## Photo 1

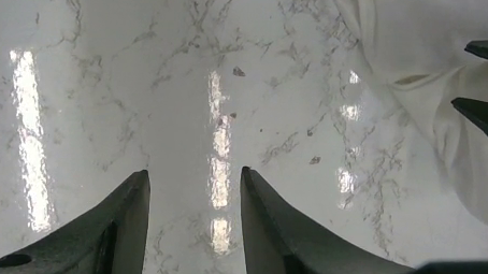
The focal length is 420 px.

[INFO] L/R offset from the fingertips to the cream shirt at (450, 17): 18.8 centimeters to the right
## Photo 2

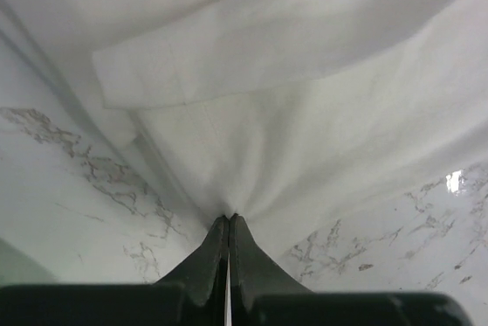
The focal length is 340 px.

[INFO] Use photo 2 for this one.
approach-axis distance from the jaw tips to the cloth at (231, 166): 2.1 centimeters
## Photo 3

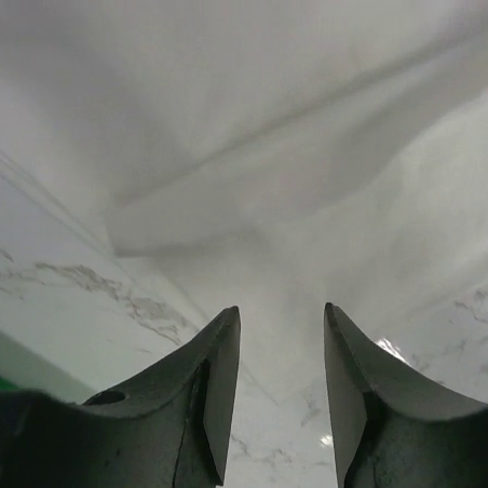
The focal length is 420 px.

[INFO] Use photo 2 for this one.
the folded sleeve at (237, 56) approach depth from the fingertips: 3.2 centimeters
